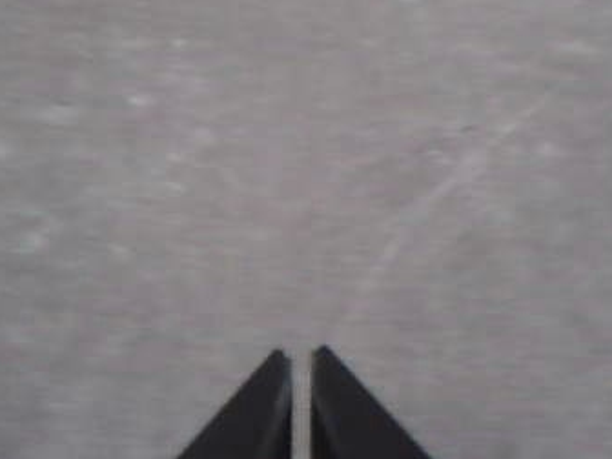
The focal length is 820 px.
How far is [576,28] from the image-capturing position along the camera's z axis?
0.62 metres

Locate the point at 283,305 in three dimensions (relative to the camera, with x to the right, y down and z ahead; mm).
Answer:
(-9, 30, 324)

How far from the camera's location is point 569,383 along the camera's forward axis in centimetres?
30.7

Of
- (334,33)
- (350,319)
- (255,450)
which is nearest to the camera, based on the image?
(255,450)

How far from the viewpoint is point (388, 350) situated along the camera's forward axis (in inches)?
12.21

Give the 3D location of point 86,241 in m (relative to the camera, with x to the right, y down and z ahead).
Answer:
(-0.092, 0.005, 0.345)

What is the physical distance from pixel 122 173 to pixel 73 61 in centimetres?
13.2

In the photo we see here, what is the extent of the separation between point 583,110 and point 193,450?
457mm

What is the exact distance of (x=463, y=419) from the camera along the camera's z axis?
0.942 feet

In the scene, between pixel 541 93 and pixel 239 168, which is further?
pixel 541 93

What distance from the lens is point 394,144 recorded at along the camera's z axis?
1.446ft

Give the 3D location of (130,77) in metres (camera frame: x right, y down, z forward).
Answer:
(-0.103, -0.089, 0.477)

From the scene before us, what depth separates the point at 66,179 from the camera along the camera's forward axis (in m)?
0.38

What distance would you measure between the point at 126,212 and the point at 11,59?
0.17 m

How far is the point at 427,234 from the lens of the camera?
1.231 ft

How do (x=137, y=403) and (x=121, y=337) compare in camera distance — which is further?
(x=121, y=337)

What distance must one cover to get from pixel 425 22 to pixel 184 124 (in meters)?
0.24

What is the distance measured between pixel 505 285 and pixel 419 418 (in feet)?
0.29

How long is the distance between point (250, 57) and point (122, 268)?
22.5 centimetres

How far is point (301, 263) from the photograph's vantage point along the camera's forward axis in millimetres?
348

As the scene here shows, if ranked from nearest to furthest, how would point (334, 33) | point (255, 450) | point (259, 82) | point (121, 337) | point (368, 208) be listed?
1. point (255, 450)
2. point (121, 337)
3. point (368, 208)
4. point (259, 82)
5. point (334, 33)

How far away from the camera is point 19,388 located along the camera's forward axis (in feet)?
0.91
